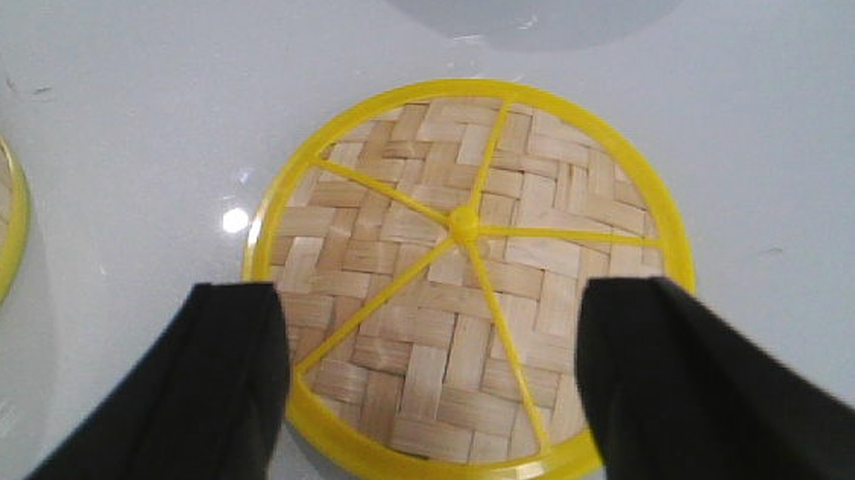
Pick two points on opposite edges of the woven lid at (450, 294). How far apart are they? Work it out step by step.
Real size ≈ 21.8 cm
Endpoints: (357, 473), (554, 98)
Size in the image = √((554 - 357)² + (473 - 98)²) = 424 px
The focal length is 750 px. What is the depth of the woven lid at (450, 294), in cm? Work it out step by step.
Depth = focal length · real size / size in the image = 750 · 21.8 / 424 = 38.6 cm
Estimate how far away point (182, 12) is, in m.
0.50
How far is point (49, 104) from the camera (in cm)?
45.7
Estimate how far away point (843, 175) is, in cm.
41.1
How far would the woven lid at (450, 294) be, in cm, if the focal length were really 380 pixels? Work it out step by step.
Depth = focal length · real size / size in the image = 380 · 21.8 / 424 = 19.5 cm
